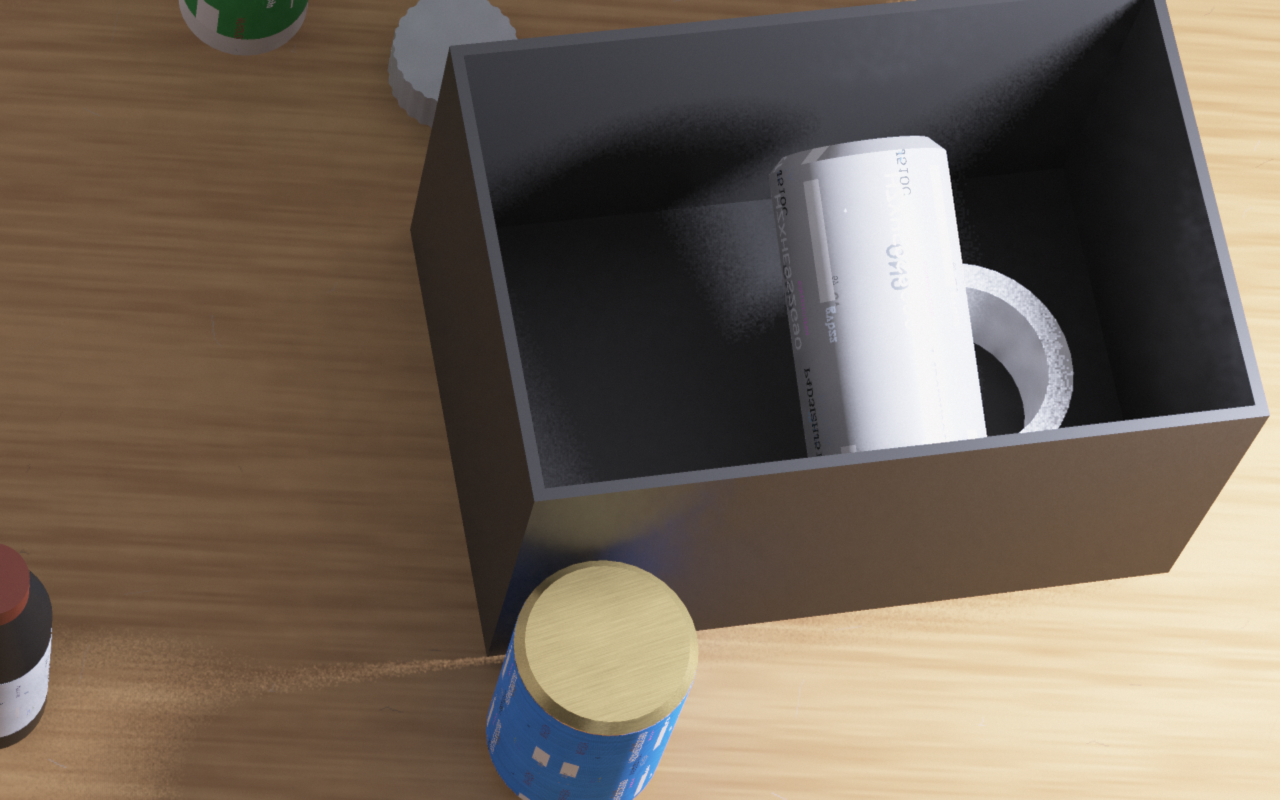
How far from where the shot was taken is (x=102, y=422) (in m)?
2.01

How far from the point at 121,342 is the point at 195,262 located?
5.0 centimetres

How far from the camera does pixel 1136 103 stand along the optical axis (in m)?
2.00

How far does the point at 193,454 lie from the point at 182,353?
4.7 centimetres

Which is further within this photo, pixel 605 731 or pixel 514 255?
pixel 514 255

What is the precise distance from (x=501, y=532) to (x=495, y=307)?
101 mm

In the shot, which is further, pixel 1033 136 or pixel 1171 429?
pixel 1033 136

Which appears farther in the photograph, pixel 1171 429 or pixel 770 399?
pixel 770 399

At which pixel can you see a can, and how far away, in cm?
[591,684], 187.1 cm

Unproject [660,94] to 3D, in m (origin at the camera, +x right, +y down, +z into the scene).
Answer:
(0.009, -0.127, 1.974)

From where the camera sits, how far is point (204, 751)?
1954mm

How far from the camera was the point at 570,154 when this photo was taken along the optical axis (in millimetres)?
2011

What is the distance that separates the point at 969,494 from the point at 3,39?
482mm

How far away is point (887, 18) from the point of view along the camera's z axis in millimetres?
1947

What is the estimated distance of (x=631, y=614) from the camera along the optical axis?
188.6 centimetres

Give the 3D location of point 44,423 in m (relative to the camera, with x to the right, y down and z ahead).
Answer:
(-0.251, 0.010, 2.003)

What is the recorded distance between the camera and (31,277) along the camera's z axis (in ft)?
6.66

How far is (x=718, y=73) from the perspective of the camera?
1.97 m
